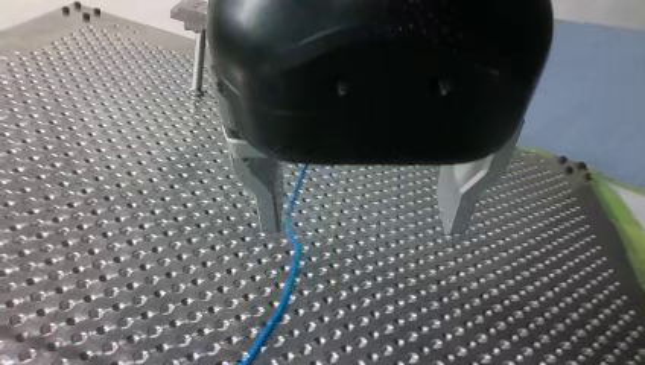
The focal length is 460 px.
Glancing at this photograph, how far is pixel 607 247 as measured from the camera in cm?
54.7

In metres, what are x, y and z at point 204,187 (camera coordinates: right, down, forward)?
(-0.118, -0.009, 0.444)

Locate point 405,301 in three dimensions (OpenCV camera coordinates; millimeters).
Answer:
(66, 89, 393)

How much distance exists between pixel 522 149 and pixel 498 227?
244mm

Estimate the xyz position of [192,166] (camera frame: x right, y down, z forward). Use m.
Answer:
(-0.136, -0.030, 0.465)

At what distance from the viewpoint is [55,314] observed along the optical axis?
30.3 centimetres

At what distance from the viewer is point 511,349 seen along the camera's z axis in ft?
1.251

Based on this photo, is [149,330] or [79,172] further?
[79,172]

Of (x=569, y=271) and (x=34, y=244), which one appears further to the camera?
(x=569, y=271)

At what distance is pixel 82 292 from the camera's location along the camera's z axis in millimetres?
322

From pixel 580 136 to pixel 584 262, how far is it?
1.778 feet

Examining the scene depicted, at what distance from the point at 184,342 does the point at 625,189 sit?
67.5 cm

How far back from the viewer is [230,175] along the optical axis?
471 mm

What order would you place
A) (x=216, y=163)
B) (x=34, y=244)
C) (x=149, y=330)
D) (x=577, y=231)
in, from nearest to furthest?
(x=149, y=330), (x=34, y=244), (x=216, y=163), (x=577, y=231)

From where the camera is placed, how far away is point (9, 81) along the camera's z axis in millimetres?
498

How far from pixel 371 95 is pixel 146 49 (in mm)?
650

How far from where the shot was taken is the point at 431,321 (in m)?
0.387

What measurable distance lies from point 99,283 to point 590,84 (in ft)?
3.332

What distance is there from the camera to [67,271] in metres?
0.332

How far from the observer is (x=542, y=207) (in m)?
0.582

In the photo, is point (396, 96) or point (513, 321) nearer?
point (396, 96)

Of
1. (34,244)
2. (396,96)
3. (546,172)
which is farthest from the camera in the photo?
(546,172)

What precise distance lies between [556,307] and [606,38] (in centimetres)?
82.3
